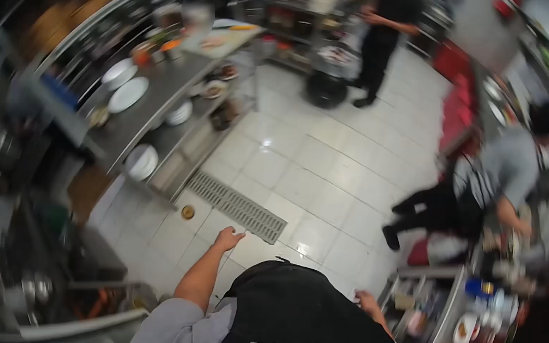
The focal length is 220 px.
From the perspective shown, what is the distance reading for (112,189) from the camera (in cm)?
143.4

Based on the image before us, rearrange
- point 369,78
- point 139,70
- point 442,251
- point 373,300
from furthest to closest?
point 369,78
point 139,70
point 442,251
point 373,300

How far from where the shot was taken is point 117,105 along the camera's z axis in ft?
2.576

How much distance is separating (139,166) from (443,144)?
7.731ft

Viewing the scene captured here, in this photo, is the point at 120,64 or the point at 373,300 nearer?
the point at 373,300

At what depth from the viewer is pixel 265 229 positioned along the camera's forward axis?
1479 millimetres

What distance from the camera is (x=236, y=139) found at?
1.701m

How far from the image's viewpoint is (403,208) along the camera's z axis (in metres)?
1.442

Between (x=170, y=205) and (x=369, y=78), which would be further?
(x=369, y=78)

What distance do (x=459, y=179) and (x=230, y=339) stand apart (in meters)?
1.083

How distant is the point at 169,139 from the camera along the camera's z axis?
1.236 metres

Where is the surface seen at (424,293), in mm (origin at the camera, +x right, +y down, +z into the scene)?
(784, 617, 788)

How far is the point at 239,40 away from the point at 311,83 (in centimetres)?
77.3

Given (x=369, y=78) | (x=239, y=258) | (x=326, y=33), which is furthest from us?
(x=326, y=33)

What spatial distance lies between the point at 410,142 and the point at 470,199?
123.4 cm

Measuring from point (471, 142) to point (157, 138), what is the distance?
2.111 meters

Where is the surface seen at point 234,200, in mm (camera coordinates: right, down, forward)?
(-293, 212, 1572)

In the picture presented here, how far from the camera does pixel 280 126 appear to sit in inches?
69.08

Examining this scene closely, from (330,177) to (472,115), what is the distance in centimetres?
131.3

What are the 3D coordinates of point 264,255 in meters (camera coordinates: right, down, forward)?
(-0.071, 0.563, 1.384)

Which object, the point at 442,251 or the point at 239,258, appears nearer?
the point at 442,251

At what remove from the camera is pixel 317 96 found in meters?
1.735

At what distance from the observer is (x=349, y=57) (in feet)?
4.644
